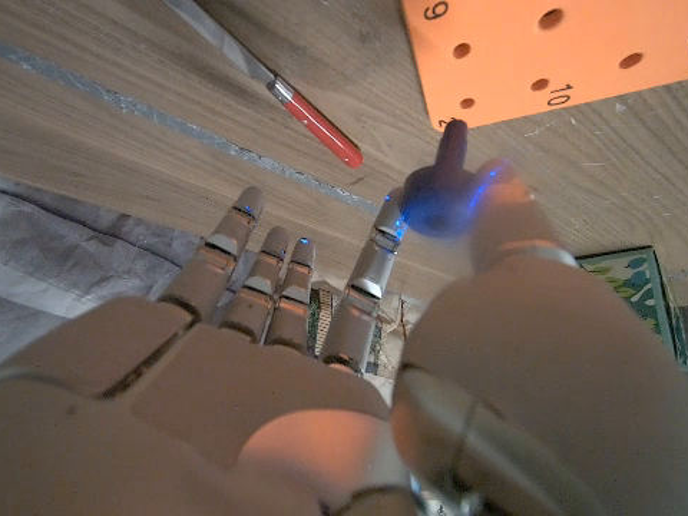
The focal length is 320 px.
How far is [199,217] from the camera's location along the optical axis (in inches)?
16.81

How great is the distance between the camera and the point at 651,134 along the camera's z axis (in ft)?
0.823

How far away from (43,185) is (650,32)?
562mm

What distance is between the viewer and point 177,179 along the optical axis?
34.2 cm

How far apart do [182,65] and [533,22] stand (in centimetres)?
20.2

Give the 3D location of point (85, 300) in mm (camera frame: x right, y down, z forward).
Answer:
(-343, 52, 390)

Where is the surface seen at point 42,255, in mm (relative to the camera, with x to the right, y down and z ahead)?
(-387, -3, 374)

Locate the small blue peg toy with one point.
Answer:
(442, 187)

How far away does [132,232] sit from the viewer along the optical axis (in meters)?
0.444

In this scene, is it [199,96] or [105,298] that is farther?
[105,298]

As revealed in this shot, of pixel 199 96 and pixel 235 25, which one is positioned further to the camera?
pixel 199 96

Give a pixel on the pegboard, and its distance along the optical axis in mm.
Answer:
(565, 52), 182 mm

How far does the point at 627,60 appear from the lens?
19.1 cm

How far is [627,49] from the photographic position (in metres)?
0.180

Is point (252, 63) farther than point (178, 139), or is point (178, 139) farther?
point (178, 139)

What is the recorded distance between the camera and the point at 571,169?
29.3 centimetres

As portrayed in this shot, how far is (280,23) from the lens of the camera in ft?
0.595

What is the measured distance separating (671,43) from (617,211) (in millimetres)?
214

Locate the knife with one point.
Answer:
(284, 98)

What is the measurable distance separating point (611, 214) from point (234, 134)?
37.9 cm
